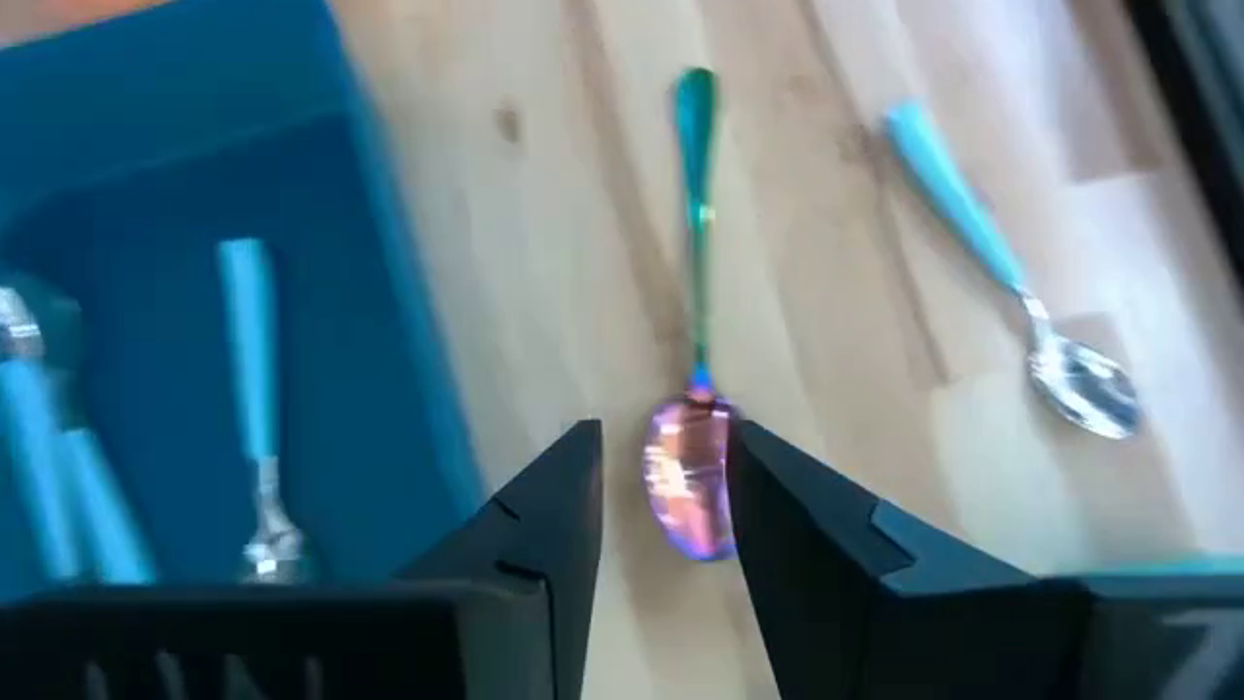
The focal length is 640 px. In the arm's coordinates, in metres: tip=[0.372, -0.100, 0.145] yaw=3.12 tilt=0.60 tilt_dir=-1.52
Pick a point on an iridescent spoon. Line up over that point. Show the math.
Iridescent spoon: at (685, 446)
Spot straight below the gripper: (667, 482)
Gap right in the picture ≈ 0.007 m
Gap up in the picture ≈ 0.013 m
Picture right, in the arm's axes = (cos(yaw), sin(yaw)) = (cos(3.12), sin(3.12)) = (-1.000, 0.022)
Picture up, in the arm's axes = (-sin(yaw), cos(yaw)) = (-0.022, -1.000)
Move = gap right · picture right + gap up · picture up = 0.007 · (-1.000, 0.022) + 0.013 · (-0.022, -1.000) = (-0.007, -0.013) m
Target = tip + move = (0.372, -0.100) + (-0.007, -0.013) = (0.365, -0.113) m
Distance to move = √((-0.007)² + (-0.013)²) = 0.015 m
Lined up already (within 0.02 m)? 0.015 < 0.02, so yes
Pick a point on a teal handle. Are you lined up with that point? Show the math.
Teal handle: at (918, 142)
Spot straight below the gripper: (667, 482)
Gap right in the picture ≈ 0.108 m
Gap up in the picture ≈ 0.139 m
Picture right, in the arm's axes = (cos(yaw), sin(yaw)) = (cos(3.12), sin(3.12)) = (-1.000, 0.022)
Picture up, in the arm's axes = (-sin(yaw), cos(yaw)) = (-0.022, -1.000)
Move = gap right · picture right + gap up · picture up = 0.108 · (-1.000, 0.022) + 0.139 · (-0.022, -1.000) = (-0.111, -0.137) m
Target = tip + move = (0.372, -0.100) + (-0.111, -0.137) = (0.261, -0.237) m
Distance to move = √((-0.111)² + (-0.137)²) = 0.176 m
Lined up (within 0.02 m)? 0.176 ≥ 0.02, so no
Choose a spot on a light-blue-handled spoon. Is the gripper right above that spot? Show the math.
Light-blue-handled spoon: at (1081, 382)
Spot straight below the gripper: (667, 482)
Gap right in the picture ≈ 0.167 m
Gap up in the picture ≈ 0.040 m
Picture right, in the arm's axes = (cos(yaw), sin(yaw)) = (cos(3.12), sin(3.12)) = (-1.000, 0.022)
Picture up, in the arm's axes = (-sin(yaw), cos(yaw)) = (-0.022, -1.000)
Move = gap right · picture right + gap up · picture up = 0.167 · (-1.000, 0.022) + 0.040 · (-0.022, -1.000) = (-0.168, -0.036) m
Target = tip + move = (0.372, -0.100) + (-0.168, -0.036) = (0.204, -0.136) m
Distance to move = √((-0.168)² + (-0.036)²) = 0.172 m
Lined up (within 0.02 m)? 0.172 ≥ 0.02, so no
